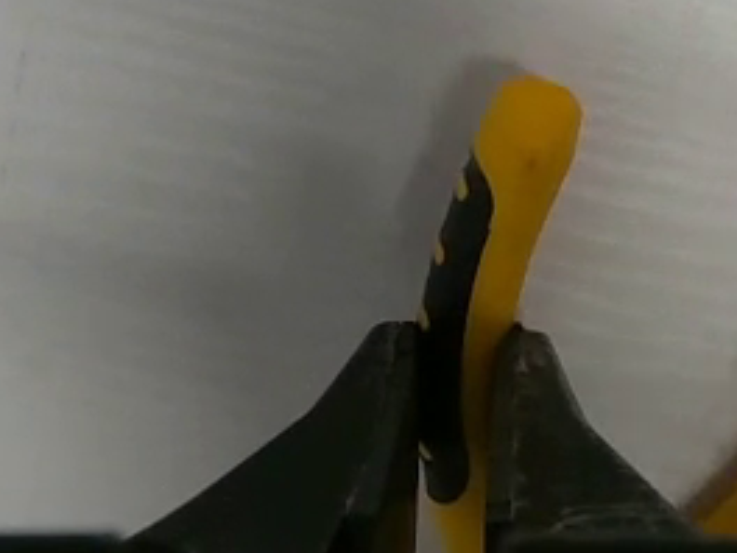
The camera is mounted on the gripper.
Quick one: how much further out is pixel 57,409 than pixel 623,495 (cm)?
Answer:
8.2 cm
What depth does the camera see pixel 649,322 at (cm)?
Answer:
15.5 cm
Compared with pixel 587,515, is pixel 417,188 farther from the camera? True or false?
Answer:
true
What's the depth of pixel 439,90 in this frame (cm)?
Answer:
14.5 cm
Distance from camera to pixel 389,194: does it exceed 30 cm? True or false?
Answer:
false
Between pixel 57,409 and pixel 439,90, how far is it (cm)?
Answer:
7.4 cm
